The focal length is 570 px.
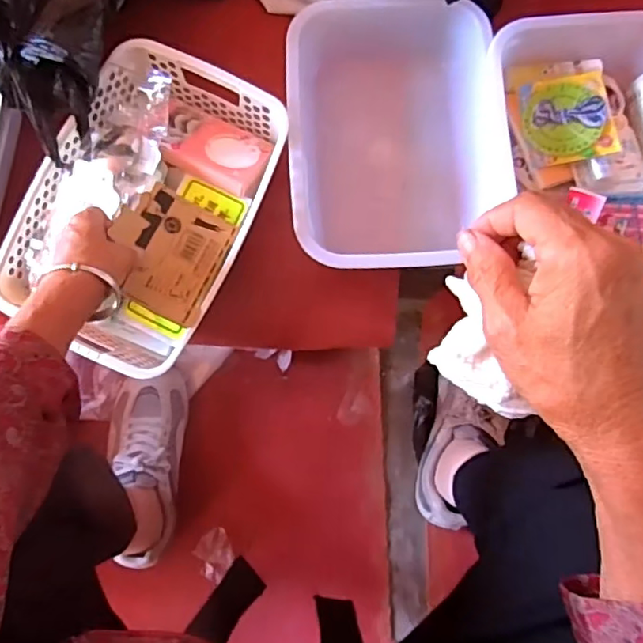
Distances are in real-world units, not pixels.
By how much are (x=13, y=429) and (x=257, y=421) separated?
1.487ft

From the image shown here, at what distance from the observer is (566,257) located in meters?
0.236

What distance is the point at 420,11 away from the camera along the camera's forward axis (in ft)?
1.987

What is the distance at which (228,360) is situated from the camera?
75.7cm

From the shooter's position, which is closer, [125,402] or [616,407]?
[616,407]

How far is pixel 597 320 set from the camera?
0.232m

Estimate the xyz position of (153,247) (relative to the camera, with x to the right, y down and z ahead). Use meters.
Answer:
(-0.156, -0.068, 0.514)

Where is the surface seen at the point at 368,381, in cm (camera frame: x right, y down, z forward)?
(6.2, 8.1, 76.8)

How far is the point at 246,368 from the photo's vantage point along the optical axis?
0.752 meters

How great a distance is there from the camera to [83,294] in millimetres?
406

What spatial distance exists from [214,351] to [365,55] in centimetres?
41.1

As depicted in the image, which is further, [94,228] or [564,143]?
[564,143]

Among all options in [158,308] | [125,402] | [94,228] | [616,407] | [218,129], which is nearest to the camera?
[616,407]

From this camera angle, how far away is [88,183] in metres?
0.525

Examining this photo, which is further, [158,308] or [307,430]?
[307,430]

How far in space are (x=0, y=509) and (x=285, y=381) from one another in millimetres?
494

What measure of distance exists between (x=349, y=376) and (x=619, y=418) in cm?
53.8

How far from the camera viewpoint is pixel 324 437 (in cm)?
75.2

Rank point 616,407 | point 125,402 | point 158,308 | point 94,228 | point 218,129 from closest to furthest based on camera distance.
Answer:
1. point 616,407
2. point 94,228
3. point 158,308
4. point 218,129
5. point 125,402

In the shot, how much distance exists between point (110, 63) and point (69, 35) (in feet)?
0.145

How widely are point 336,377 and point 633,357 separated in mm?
543

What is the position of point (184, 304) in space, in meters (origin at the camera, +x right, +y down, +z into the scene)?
(-0.127, -0.015, 0.513)

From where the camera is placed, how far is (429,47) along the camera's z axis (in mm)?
617
